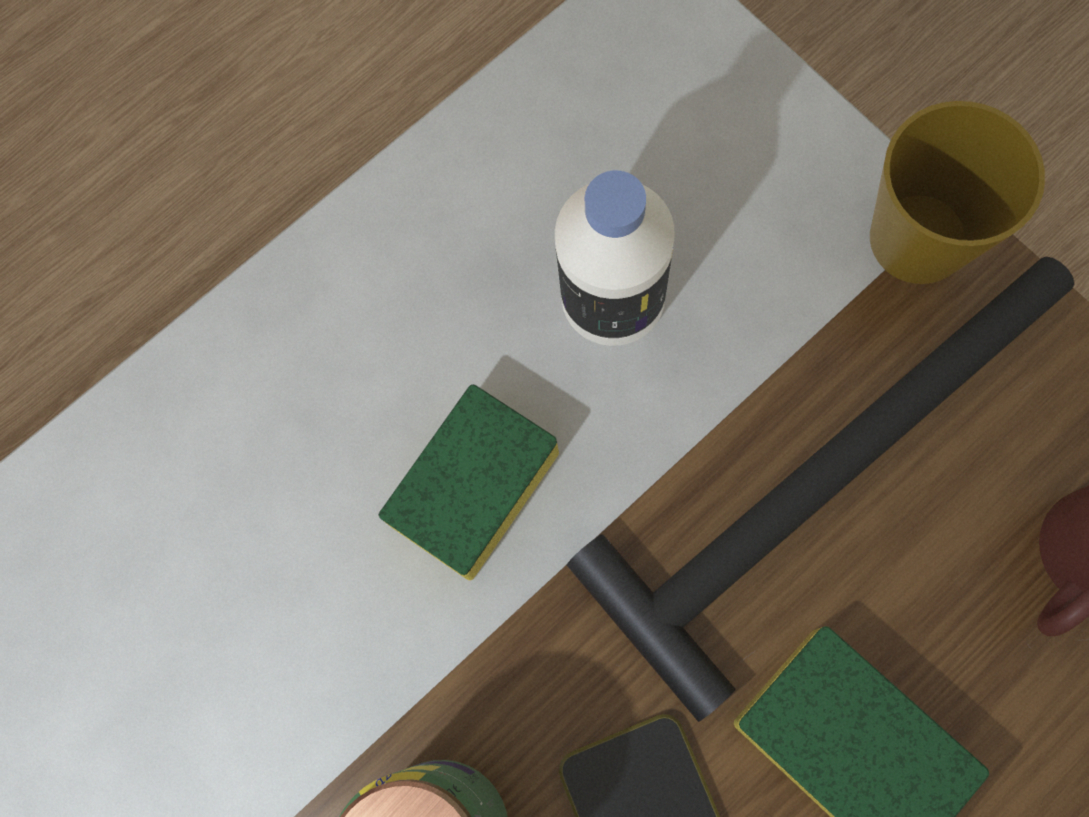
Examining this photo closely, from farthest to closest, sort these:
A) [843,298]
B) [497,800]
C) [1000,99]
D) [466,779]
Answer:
[1000,99] → [843,298] → [497,800] → [466,779]

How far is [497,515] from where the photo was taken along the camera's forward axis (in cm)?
62.2

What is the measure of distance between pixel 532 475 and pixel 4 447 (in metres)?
1.036

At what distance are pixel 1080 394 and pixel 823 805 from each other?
28.0 cm

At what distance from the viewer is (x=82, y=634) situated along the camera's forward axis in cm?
65.3

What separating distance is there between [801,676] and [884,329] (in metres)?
0.213

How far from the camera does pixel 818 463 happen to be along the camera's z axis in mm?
631

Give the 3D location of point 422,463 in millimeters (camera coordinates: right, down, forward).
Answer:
(-68, 30, 631)

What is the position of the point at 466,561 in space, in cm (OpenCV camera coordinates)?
(-4.2, 8.3, 61.7)

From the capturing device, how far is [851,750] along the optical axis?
0.586m

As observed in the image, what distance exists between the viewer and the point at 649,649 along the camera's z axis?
611mm

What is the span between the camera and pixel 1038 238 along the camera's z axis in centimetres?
141.8

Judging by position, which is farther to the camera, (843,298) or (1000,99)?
(1000,99)

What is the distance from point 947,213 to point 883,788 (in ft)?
1.100

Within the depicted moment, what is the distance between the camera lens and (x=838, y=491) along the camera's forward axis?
2.082ft

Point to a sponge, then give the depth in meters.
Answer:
(470, 481), 0.627 meters

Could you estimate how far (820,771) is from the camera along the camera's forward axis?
585 millimetres
